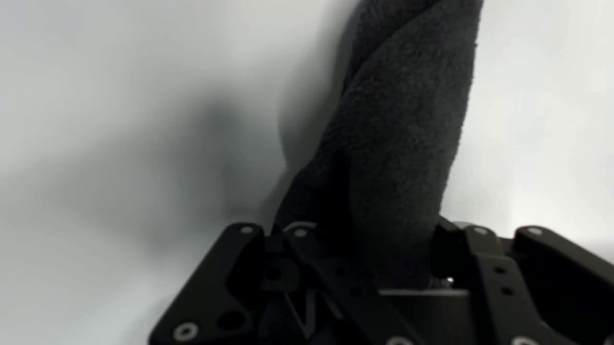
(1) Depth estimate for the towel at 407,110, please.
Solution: 12.5 centimetres
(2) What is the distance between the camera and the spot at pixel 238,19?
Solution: 15.9 centimetres
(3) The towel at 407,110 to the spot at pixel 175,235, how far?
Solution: 12.3 centimetres
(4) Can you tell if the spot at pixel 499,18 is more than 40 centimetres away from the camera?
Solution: nope
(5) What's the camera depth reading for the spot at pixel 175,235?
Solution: 17.3 centimetres
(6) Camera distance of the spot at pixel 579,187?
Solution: 17.8 centimetres
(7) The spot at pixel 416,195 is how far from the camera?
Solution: 13.0 centimetres
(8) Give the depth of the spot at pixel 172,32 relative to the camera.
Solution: 15.9 centimetres
